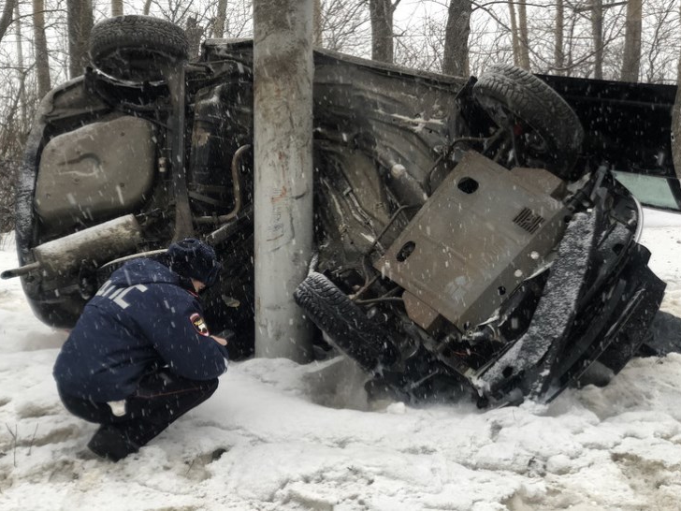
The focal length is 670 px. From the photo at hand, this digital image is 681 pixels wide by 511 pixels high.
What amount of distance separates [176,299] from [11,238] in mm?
8070

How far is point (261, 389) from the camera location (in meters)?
3.74

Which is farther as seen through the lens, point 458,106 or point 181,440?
point 458,106

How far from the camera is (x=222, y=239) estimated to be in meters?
4.47

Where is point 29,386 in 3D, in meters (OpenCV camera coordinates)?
(-1.67, 0.71, 3.58)

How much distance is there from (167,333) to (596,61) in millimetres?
11395

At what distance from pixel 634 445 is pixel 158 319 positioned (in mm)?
2141

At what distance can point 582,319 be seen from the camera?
3620mm

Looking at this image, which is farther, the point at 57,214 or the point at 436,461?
the point at 57,214

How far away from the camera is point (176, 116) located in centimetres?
468

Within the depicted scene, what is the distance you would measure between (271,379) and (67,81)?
2.89m

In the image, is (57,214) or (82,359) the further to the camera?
(57,214)

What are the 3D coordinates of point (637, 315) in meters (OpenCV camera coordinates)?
(1.65, 0.33, 3.73)

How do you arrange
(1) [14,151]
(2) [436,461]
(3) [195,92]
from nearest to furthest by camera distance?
(2) [436,461]
(3) [195,92]
(1) [14,151]

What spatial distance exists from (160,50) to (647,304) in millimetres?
3578

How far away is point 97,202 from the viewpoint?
4640 mm

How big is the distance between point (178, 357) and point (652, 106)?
3064mm

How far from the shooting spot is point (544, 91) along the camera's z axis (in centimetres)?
379

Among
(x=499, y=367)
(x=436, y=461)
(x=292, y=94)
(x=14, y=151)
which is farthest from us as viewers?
(x=14, y=151)

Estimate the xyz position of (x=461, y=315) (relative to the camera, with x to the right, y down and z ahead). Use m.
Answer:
(0.66, 0.33, 3.67)

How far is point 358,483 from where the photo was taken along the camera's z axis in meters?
2.64

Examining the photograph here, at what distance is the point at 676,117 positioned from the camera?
14.2 m

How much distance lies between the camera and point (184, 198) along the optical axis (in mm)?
4548
